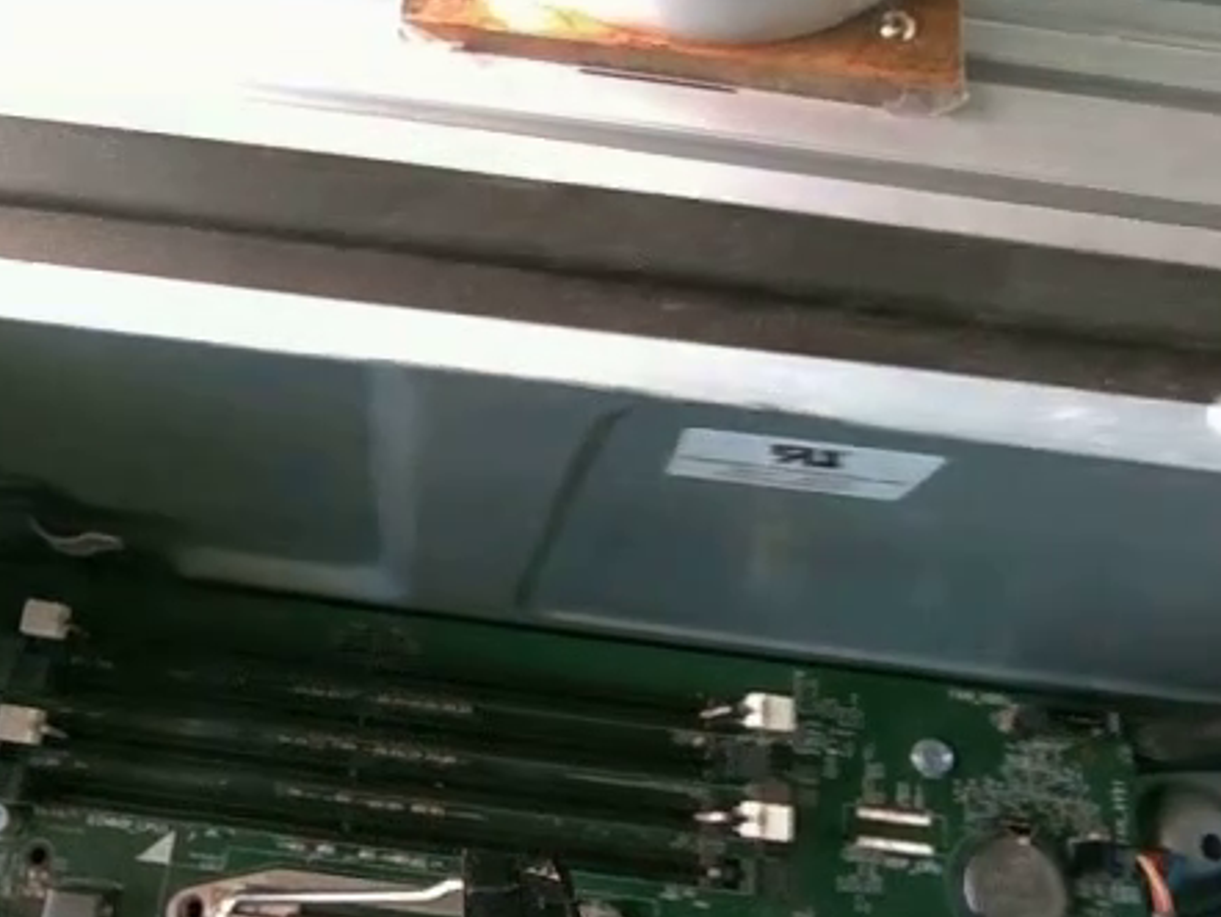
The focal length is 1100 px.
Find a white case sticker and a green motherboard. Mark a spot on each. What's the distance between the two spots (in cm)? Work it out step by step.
White case sticker: pixel (711, 454), depth: about 13.3 cm
Green motherboard: pixel (103, 758), depth: about 21.7 cm
Offset in the image plane: about 11.8 cm
Depth offset = 21.7 - 13.3 = 8.4 cm
Distance = sqrt(offset in the image plane^2 + depth offset^2) = sqrt(11.8^2 + 8.4^2) = 14.5 cm
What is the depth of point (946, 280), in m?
0.092
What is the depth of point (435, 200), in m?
0.092
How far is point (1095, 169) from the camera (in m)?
0.302
